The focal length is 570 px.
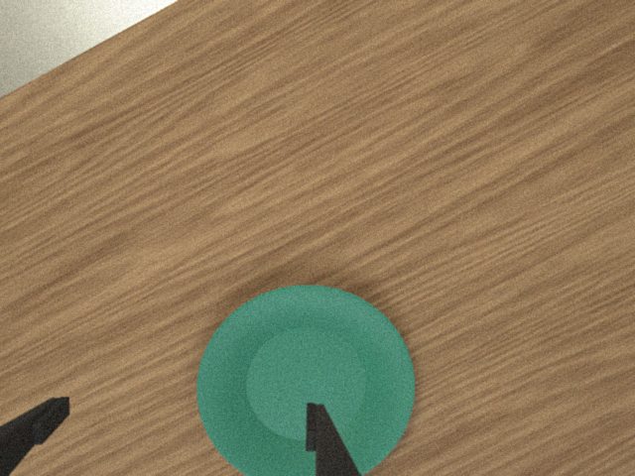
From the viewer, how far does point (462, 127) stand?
0.402 m

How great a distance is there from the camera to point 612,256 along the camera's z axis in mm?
422

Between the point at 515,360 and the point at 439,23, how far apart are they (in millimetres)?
252

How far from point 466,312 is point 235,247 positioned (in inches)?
6.97

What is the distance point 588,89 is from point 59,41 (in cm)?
112.7

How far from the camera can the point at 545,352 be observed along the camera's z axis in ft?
1.414

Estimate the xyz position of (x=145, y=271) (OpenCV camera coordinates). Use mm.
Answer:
(-123, 24, 408)

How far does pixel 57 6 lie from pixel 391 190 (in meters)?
1.080

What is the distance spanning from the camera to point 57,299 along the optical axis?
1.338ft

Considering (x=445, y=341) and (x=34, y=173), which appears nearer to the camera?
(x=34, y=173)

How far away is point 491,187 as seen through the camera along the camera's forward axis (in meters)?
0.410

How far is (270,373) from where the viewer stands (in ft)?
1.376

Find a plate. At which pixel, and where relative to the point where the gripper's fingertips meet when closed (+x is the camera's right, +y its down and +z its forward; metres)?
(298, 368), offset (0.021, 0.049, 0.263)

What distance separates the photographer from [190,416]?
42.6cm

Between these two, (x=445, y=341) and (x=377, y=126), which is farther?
(x=445, y=341)

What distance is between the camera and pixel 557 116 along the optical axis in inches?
15.90

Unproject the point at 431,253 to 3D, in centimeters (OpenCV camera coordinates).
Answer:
(8.3, 1.1, 41.5)
